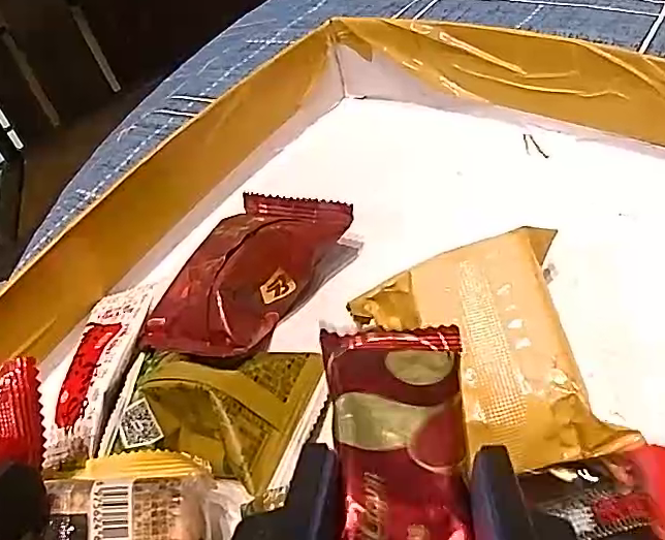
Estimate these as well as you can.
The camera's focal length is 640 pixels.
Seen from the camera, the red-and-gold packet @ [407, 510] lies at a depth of 0.108 m.
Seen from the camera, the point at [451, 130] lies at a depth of 0.259 m.
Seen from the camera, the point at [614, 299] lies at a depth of 0.178 m.
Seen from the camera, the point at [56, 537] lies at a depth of 0.140 m.
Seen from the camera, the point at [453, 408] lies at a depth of 0.122 m.
